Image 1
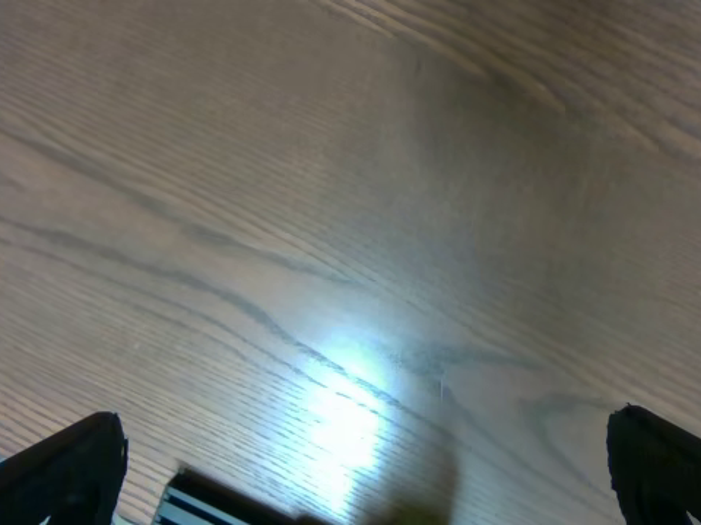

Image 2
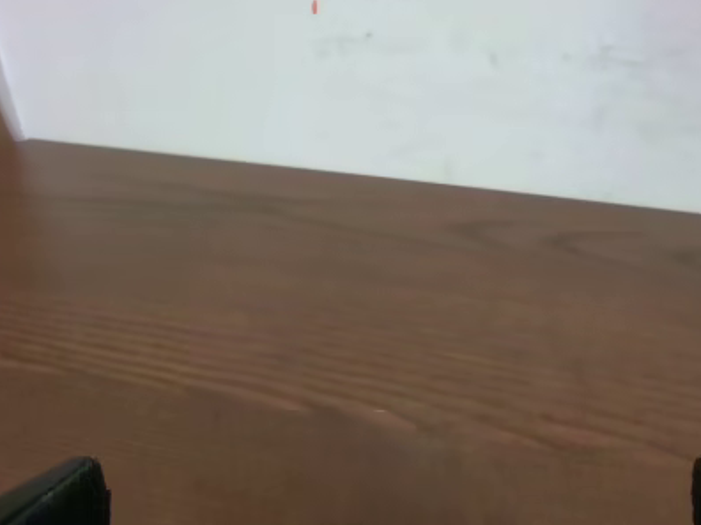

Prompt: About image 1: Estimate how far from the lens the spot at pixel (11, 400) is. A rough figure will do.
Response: 413 millimeters

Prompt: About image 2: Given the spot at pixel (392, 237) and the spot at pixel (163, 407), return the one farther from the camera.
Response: the spot at pixel (392, 237)

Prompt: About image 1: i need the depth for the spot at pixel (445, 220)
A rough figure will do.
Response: 356 millimeters

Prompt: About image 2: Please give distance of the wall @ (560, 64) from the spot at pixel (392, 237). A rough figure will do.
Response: 222 millimeters

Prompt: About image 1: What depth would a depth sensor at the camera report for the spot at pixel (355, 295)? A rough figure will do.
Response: 368 millimeters

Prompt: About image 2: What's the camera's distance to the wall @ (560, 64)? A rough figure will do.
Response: 511 millimeters

